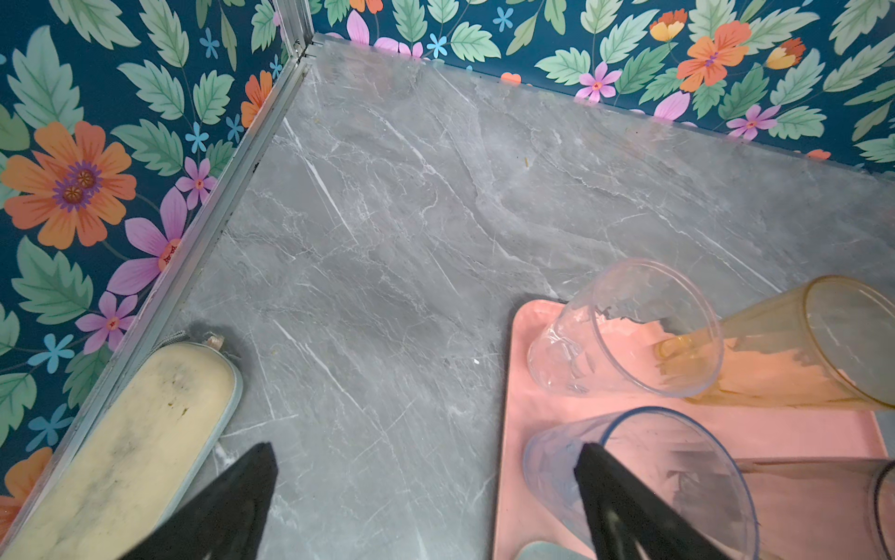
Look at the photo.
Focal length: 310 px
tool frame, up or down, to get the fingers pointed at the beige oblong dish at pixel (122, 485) down
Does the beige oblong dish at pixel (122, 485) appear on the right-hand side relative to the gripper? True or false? False.
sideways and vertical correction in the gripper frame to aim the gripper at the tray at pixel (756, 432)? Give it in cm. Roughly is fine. right by 33; down by 18
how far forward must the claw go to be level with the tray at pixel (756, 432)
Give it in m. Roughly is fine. 0.15
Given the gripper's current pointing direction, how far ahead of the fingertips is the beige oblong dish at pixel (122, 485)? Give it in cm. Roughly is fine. 7
